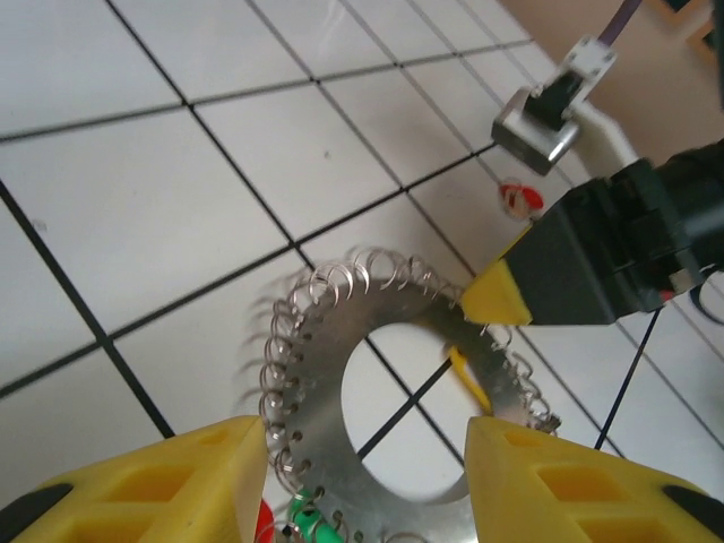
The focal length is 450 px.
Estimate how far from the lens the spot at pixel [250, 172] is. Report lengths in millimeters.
The image puts the spot at pixel [250, 172] at a depth of 245 millimeters.

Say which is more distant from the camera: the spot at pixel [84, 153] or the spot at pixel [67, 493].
Of the spot at pixel [84, 153] and the spot at pixel [67, 493], the one sitting further away is the spot at pixel [84, 153].

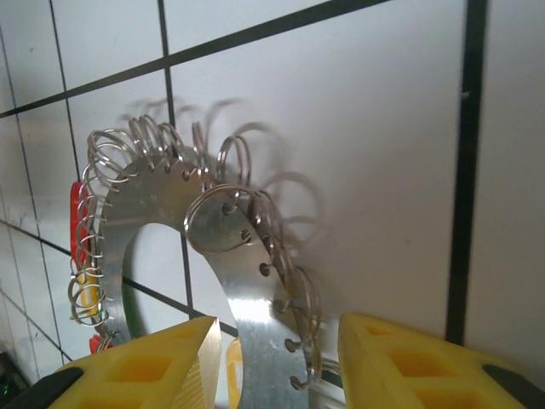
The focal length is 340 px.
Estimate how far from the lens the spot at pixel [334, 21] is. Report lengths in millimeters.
The image puts the spot at pixel [334, 21] at a depth of 80 millimeters.

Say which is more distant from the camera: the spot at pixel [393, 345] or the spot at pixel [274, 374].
Of the spot at pixel [393, 345] and the spot at pixel [274, 374], the one sitting further away is the spot at pixel [274, 374].

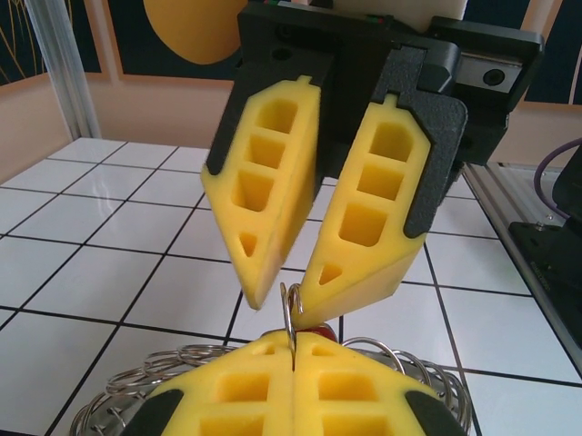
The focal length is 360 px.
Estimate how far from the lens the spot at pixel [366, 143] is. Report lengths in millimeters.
The image puts the spot at pixel [366, 143] at a depth of 97 millimeters.

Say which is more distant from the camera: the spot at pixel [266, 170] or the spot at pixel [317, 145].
Of the spot at pixel [266, 170] and the spot at pixel [317, 145], the one sitting further away is the spot at pixel [317, 145].

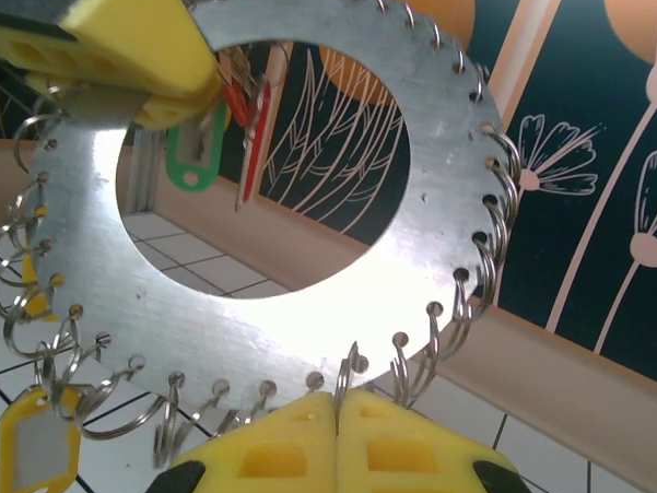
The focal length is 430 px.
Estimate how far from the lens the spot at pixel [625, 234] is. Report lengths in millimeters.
The image puts the spot at pixel [625, 234] at a depth of 486 millimeters.

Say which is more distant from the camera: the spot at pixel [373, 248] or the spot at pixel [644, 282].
Of the spot at pixel [373, 248] and the spot at pixel [644, 282], the one sitting further away is the spot at pixel [644, 282].

